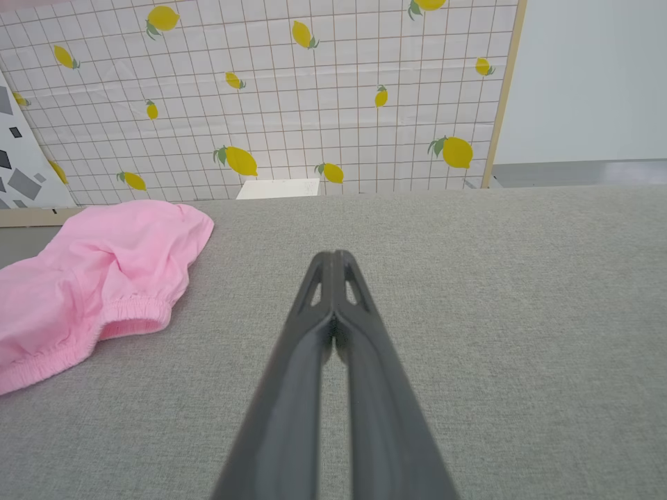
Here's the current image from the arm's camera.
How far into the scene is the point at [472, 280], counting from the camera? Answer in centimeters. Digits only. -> 29
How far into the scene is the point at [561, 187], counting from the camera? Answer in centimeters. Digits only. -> 44
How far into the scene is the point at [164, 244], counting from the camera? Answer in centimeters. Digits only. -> 31
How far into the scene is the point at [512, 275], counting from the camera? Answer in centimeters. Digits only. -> 30
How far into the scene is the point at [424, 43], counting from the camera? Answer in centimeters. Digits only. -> 73
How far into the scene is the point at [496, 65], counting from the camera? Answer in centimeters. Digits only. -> 75
